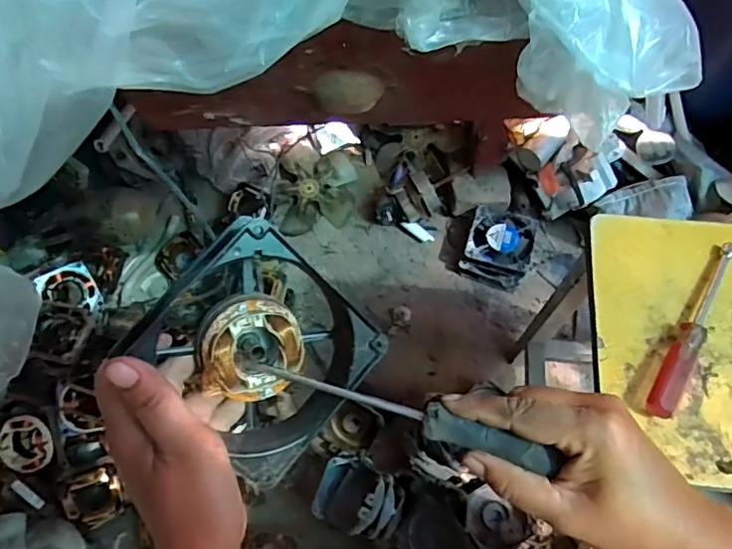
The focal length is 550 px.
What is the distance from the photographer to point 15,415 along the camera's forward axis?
2.544 feet

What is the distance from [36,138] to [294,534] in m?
0.647

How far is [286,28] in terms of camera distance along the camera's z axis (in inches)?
12.13

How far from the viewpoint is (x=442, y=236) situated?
3.324 ft

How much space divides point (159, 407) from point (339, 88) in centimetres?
24.2

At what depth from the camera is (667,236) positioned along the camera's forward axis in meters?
0.506

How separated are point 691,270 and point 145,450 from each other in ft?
1.532

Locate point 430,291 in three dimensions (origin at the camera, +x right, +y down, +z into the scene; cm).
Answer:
(11.2, 3.0, 97.0)

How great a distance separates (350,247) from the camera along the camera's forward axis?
1014 millimetres

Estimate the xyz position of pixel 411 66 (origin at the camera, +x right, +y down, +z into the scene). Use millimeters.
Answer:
(81, -373, 991)

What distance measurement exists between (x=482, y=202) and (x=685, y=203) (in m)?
0.339

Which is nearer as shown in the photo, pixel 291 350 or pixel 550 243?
pixel 291 350

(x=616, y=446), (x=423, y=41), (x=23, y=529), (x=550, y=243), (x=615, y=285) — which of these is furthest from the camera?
(x=550, y=243)

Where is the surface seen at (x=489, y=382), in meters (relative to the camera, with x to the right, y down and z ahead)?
(0.197, 0.172, 0.883)

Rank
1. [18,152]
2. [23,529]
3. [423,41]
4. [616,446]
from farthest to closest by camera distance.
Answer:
[23,529] > [18,152] > [423,41] > [616,446]

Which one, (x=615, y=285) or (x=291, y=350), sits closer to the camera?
(x=291, y=350)

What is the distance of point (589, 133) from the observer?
356 mm

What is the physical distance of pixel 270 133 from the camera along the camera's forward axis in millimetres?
1037

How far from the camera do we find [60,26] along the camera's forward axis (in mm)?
310

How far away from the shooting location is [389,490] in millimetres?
716

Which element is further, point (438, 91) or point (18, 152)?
point (438, 91)

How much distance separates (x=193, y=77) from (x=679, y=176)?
0.868 metres

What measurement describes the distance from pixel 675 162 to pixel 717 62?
0.566ft
